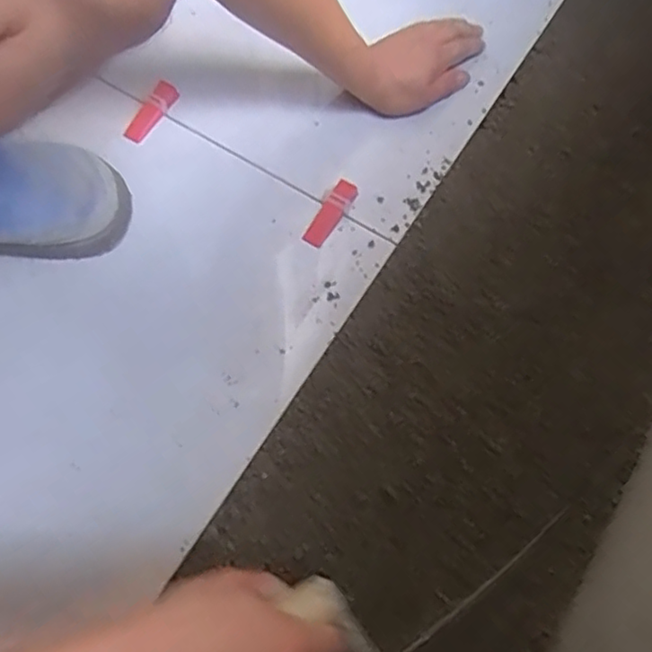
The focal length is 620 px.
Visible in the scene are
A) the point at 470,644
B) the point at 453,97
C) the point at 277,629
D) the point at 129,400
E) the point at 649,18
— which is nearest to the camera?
the point at 277,629

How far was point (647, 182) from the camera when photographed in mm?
645

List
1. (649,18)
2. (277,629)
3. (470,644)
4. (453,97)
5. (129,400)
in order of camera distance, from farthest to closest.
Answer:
(649,18) → (453,97) → (129,400) → (470,644) → (277,629)

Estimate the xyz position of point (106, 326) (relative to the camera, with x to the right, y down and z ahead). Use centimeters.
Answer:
(-19.7, 0.0, 55.8)

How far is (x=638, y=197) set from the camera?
0.639m

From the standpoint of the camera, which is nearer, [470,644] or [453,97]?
[470,644]

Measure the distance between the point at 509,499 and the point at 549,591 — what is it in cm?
7.4

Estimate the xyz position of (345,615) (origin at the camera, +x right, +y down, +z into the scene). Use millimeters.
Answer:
(12, 173, 371)

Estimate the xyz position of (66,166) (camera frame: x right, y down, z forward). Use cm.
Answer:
(-23.3, -14.3, 55.8)

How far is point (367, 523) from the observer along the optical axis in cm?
50.5

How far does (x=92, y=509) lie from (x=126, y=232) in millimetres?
250

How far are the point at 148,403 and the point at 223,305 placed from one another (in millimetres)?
110

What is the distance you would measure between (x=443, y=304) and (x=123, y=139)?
36.6 centimetres

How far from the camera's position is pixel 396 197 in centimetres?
61.9

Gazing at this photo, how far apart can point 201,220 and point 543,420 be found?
37.1cm

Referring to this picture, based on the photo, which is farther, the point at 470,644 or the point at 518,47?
the point at 518,47

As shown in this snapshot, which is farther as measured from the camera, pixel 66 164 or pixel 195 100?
pixel 195 100

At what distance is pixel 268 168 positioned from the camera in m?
0.628

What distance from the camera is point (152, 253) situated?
0.597 metres

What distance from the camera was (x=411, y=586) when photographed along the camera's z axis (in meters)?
0.484

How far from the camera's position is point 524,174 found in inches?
25.65

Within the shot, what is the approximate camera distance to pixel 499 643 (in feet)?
1.576

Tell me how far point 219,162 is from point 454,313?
0.282 m
